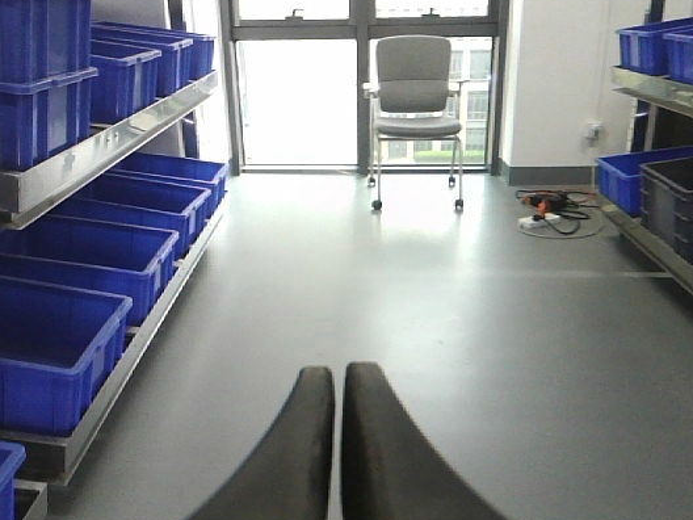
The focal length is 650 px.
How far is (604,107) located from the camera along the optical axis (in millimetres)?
3681

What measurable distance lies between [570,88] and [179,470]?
307.0 cm

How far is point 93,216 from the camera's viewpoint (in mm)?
2152

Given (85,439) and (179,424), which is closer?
(85,439)

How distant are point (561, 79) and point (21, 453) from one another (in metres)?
3.411

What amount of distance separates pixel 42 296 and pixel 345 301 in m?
1.119

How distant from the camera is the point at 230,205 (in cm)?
354.9

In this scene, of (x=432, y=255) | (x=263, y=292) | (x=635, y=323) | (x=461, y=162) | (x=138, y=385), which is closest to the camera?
(x=138, y=385)

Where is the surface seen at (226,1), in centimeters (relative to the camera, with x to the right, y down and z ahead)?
(-73.4, -158.0, 394.1)

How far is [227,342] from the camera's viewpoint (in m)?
2.129

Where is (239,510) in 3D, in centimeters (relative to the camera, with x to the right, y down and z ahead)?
(-1.2, 2.7, 7.2)

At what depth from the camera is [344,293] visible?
8.112 feet

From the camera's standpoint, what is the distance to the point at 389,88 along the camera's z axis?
12.034 feet

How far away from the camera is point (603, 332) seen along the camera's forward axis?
7.027ft

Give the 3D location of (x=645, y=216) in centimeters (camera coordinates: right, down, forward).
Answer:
(111.4, -16.5, 243.7)

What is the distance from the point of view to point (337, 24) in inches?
156.77

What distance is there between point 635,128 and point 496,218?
0.753 m

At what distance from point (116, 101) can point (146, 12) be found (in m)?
1.484

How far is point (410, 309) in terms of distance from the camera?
2.345 meters

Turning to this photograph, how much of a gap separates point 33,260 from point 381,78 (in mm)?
2479

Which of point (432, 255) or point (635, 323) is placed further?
point (432, 255)

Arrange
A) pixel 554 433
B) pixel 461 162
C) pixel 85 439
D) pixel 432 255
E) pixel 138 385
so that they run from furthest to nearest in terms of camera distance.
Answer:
pixel 461 162 > pixel 432 255 > pixel 138 385 > pixel 554 433 > pixel 85 439
